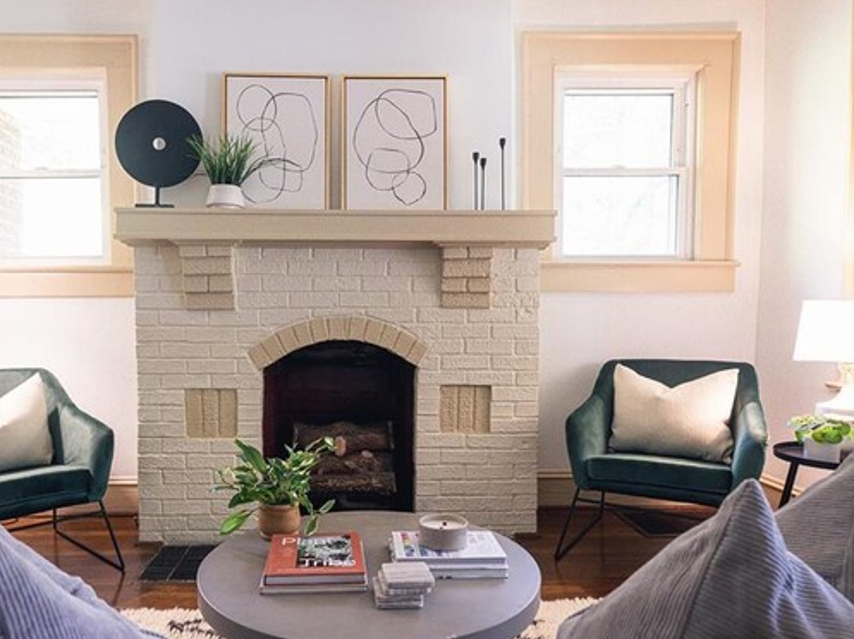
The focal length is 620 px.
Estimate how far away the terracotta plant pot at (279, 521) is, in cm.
179.0
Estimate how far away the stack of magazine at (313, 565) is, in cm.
149.9
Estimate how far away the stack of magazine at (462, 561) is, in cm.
156.6
